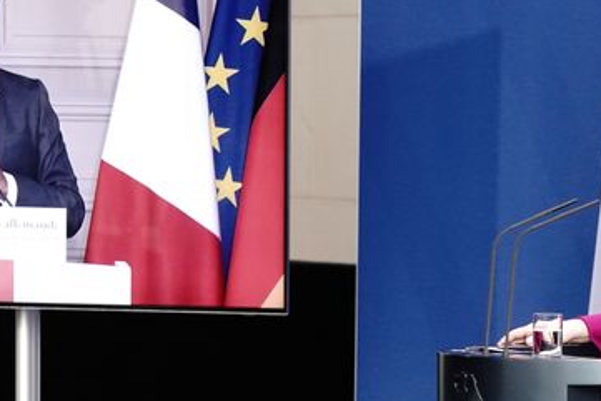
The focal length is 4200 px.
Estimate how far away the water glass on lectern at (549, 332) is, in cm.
713.3
